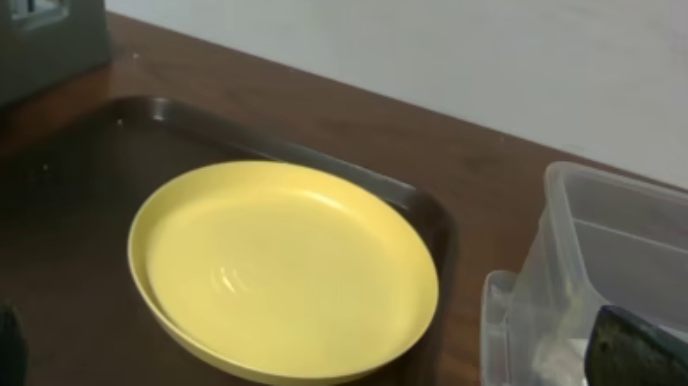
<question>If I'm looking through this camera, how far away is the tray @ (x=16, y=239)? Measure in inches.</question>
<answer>It's roughly 13.2 inches from the lens.</answer>
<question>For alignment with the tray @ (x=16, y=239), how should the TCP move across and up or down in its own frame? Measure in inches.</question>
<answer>The alignment correction needed for the tray @ (x=16, y=239) in gripper coordinates is 6.6 inches left and 4.7 inches down.</answer>
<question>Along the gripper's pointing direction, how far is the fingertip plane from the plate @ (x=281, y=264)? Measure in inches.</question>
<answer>8.7 inches forward.</answer>
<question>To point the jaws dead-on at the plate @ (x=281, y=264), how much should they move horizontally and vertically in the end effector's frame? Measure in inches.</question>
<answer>It's 0.5 inches left and 5.6 inches down in the gripper's frame.</answer>
